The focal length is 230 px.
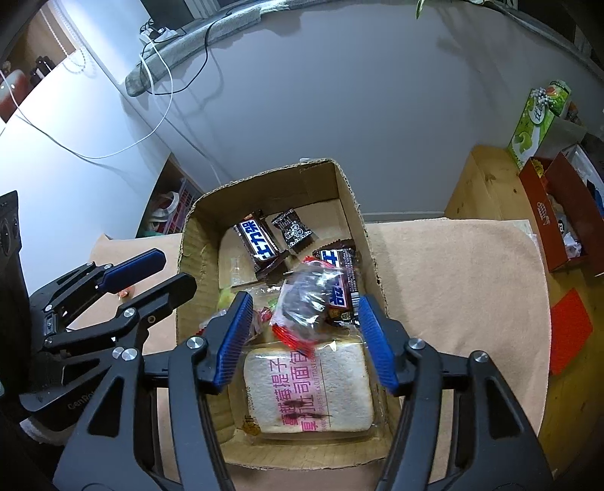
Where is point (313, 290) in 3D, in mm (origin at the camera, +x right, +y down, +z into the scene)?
(9, 44, 194)

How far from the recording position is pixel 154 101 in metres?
0.470

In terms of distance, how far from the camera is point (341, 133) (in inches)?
23.05

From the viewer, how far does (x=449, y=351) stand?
6.55 inches

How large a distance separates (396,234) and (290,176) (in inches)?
4.85

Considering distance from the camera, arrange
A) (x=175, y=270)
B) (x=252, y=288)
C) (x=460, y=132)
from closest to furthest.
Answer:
(x=252, y=288)
(x=175, y=270)
(x=460, y=132)

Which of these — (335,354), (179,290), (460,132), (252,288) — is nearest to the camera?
(179,290)

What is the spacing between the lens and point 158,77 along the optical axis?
0.394 m

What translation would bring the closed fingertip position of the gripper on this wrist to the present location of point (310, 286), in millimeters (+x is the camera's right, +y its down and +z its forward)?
(5, 4, 67)

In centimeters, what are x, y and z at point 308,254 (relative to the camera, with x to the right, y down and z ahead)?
(0.6, 1.6, 23.5)

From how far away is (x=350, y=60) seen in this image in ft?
1.260

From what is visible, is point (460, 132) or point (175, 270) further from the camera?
point (460, 132)

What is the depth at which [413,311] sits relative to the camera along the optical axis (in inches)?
7.60

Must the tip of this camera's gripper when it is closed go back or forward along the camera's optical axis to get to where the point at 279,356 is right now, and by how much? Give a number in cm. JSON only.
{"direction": "forward", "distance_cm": 3.0}

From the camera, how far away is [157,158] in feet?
2.001

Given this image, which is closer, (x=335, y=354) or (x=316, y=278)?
(x=335, y=354)

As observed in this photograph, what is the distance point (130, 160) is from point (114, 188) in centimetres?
9.8

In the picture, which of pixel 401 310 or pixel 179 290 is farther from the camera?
pixel 401 310

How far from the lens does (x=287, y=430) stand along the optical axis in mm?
141

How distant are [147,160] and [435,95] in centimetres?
82.1

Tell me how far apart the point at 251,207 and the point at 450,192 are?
2.623 ft

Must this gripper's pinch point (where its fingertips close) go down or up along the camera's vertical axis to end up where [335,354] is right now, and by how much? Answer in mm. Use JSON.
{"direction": "down", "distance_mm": 49}

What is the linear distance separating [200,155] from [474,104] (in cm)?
84.1

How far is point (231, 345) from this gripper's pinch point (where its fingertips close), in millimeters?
56

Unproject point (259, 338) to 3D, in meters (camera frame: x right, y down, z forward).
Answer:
(-0.039, 0.090, 0.194)

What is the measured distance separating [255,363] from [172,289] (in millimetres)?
92

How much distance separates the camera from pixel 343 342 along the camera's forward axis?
0.525ft
